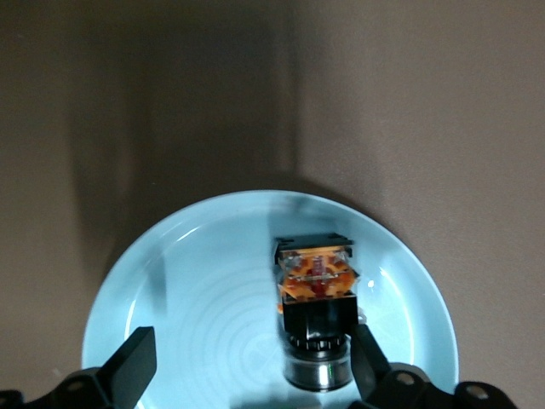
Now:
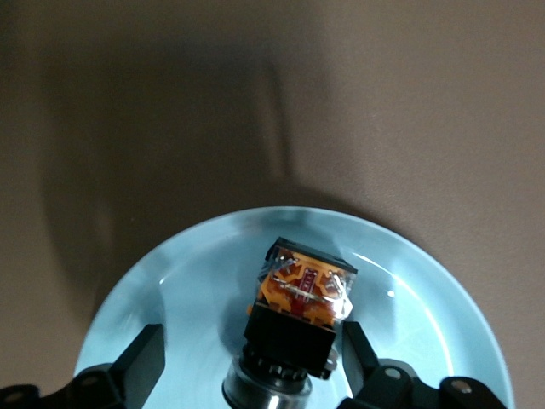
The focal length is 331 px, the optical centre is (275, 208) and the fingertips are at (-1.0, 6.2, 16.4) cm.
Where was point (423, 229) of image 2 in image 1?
[409, 228]
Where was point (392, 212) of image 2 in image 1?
[384, 209]
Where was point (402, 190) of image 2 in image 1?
[396, 191]
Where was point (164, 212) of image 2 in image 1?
[183, 181]
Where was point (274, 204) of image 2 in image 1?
[280, 188]
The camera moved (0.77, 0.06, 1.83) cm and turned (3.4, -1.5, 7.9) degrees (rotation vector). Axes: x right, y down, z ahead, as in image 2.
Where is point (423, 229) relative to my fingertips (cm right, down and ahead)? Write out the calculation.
Match in image 1: (409, 228)
Lens distortion: small
With the camera's turn undone = (409, 228) rotated by (-3.4, 1.5, -7.9) degrees = (423, 229)
Shift in x = 423 − 423 = 0 px, too small to triangulate
Depth by eye ≈ 14.5 cm
Right of the camera = (x − centre x) × depth / focal length = (423 − 275) × 14.5 / 331 = 6.5 cm
Down from the camera = (y − centre y) × depth / focal length = (229 − 208) × 14.5 / 331 = 0.9 cm
From the fingertips = (right, down, depth) − fingertips = (6.5, 0.9, 14.5) − (-1.0, 6.2, 16.4) = (7.5, -5.3, -1.9) cm
If I closed now, would that point be between the fingertips? no
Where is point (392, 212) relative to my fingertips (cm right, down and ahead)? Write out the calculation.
Match in image 1: (384, 209)
Lens distortion: small
With the camera's turn undone = (384, 209) rotated by (-3.4, 1.5, -7.9) degrees = (394, 213)
Shift in x = 394 − 392 = 2 px, too small to triangulate
Depth by eye ≈ 14.5 cm
Right of the camera = (x − centre x) × depth / focal length = (392 − 275) × 14.5 / 331 = 5.1 cm
Down from the camera = (y − centre y) × depth / focal length = (212 − 208) × 14.5 / 331 = 0.2 cm
From the fingertips = (right, down, depth) − fingertips = (5.1, 0.2, 14.5) − (-1.0, 6.2, 16.4) = (6.1, -6.0, -1.9) cm
If I closed now, would that point be between the fingertips? no
